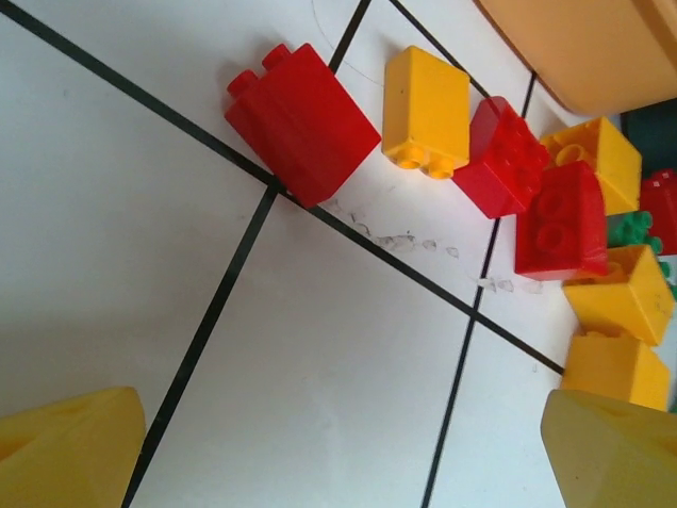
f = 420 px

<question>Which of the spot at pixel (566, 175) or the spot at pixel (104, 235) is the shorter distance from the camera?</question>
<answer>the spot at pixel (104, 235)</answer>
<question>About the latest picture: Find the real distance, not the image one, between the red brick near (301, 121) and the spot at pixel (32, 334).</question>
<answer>roughly 3.4in</answer>
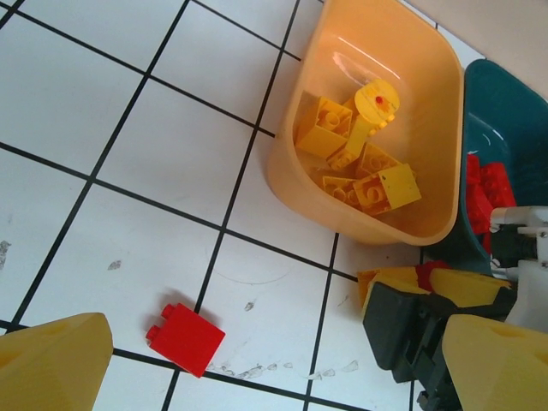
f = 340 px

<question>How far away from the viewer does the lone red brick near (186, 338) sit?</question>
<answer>roughly 8.5in</answer>
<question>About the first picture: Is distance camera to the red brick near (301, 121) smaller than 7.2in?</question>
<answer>yes</answer>
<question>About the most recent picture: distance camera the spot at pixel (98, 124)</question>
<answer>roughly 9.8in</answer>
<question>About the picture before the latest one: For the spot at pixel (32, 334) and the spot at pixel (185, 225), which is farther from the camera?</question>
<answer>the spot at pixel (185, 225)</answer>
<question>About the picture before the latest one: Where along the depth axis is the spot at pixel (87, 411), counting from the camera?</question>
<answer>roughly 3.0in</answer>
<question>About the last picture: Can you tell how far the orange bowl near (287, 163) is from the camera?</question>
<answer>roughly 9.4in</answer>
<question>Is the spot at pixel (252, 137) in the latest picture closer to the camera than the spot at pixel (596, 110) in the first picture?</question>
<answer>no</answer>
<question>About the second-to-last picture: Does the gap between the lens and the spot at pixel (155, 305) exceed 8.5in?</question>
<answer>no</answer>
